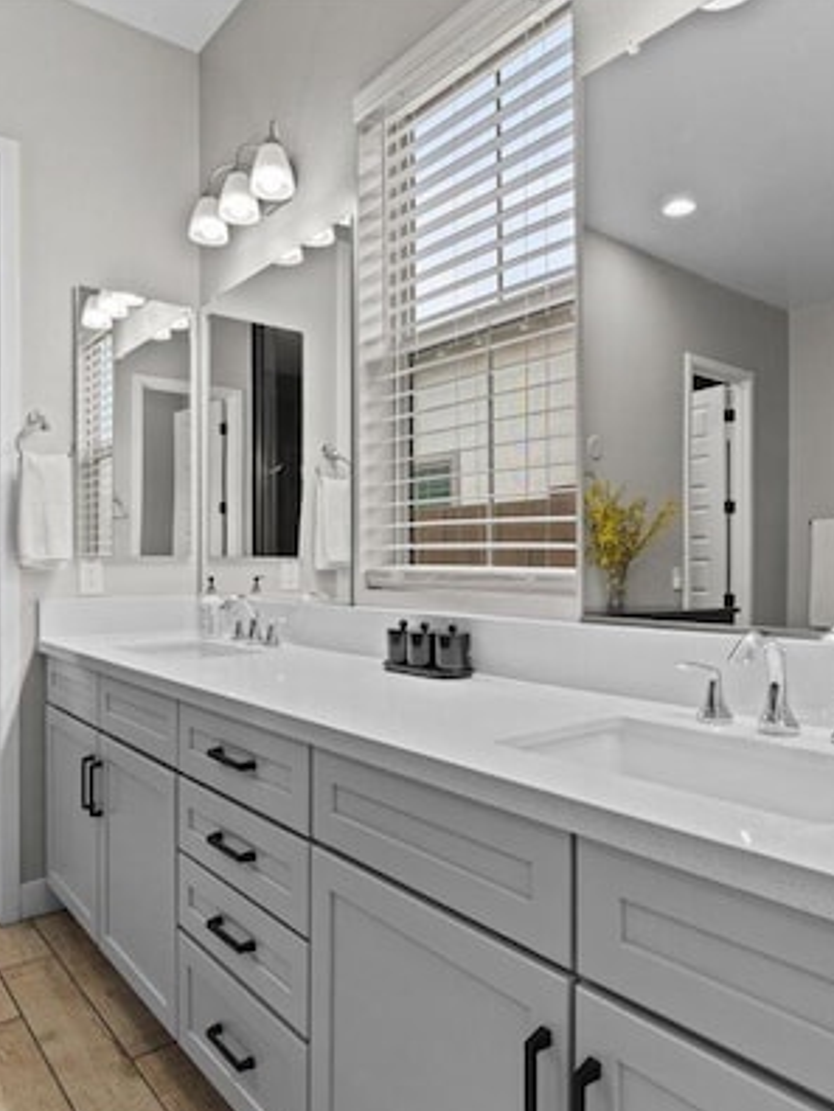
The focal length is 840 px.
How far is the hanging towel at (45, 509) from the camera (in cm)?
255.1
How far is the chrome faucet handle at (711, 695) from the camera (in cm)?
128.9
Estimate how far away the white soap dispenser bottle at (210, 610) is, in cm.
268.7
